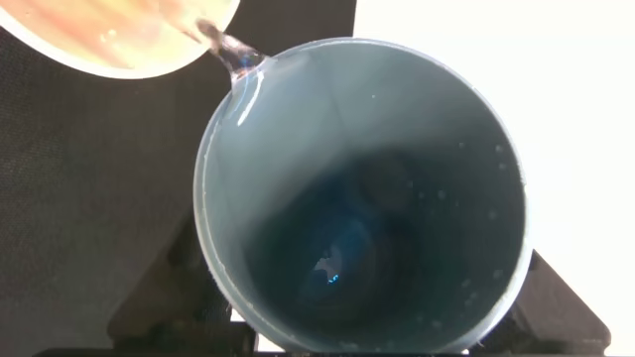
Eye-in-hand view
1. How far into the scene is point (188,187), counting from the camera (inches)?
~11.7 inches
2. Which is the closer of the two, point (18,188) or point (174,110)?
point (18,188)
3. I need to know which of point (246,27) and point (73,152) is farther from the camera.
point (246,27)
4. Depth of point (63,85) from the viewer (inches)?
~7.1 inches
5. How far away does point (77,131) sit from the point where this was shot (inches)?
~7.8 inches
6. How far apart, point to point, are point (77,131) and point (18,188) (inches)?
~1.8 inches
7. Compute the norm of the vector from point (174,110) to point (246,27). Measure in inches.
~3.5 inches
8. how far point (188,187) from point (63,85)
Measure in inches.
~5.3 inches
